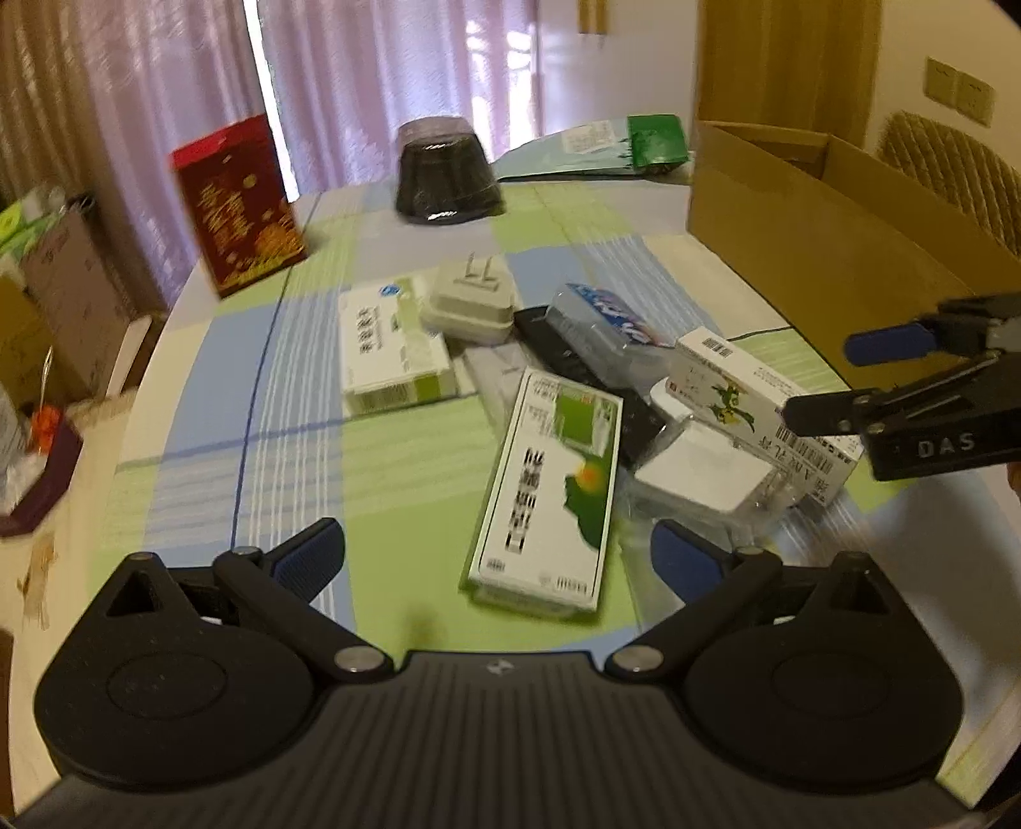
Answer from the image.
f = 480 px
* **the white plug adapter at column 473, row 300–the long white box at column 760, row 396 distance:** 189 millimetres
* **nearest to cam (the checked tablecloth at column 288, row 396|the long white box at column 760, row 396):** the long white box
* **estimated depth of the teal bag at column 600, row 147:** 556 millimetres
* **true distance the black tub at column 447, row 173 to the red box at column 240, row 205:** 219 millimetres
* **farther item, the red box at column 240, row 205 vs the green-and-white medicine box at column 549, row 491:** the red box
